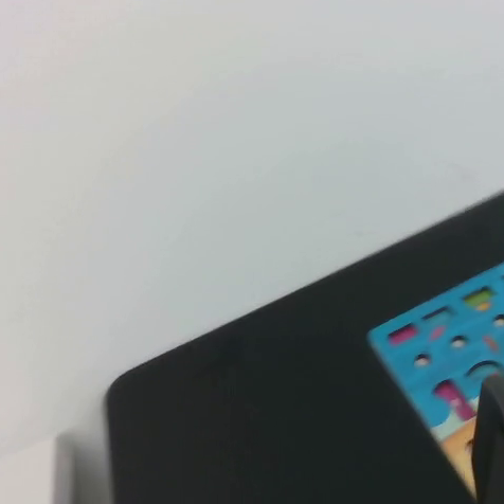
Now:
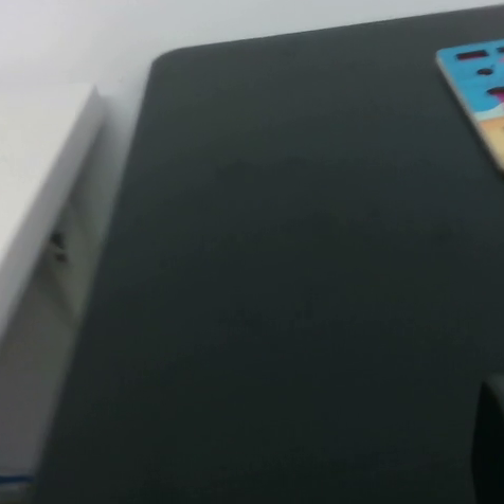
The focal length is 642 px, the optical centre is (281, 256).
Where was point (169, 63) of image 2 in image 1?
[122, 402]
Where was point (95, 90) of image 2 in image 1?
[58, 439]
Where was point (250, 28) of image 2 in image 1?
[187, 334]
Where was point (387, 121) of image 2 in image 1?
[353, 457]
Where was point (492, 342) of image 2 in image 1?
out of view
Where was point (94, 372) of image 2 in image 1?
out of view
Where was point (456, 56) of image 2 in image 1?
[389, 337]
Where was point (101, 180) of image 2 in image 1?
[86, 502]
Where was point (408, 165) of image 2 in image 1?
out of view
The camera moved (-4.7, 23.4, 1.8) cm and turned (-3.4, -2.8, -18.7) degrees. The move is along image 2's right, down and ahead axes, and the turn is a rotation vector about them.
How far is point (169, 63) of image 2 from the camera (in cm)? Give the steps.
In image 1: (122, 402)
Lens distortion: small
Without the rotation = (122, 402) rotated by (3.4, 2.8, 18.7) degrees = (124, 309)
Disparity in y = 309 - 63 = 246 px
Pixels from centre = 309 - 256 = 53 px
Depth = (focal length · move down - pixels from centre · move ahead) / disparity = (642 · 23.4 - 53 · 1.8) / 246 = (15022.8 - 95.4) / 246 = 14927.4 / 246 = 60.7 cm
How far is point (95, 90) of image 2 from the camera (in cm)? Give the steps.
In image 1: (58, 439)
Lens distortion: small
Without the rotation = (58, 439) rotated by (3.4, 2.8, 18.7) degrees = (55, 323)
Disparity in y = 323 - 90 = 233 px
Pixels from centre = 323 - 256 = 67 px
Depth = (focal length · move down - pixels from centre · move ahead) / disparity = (642 · 23.4 - 67 · 1.8) / 233 = (15022.8 - 120.6) / 233 = 14902.2 / 233 = 64.0 cm
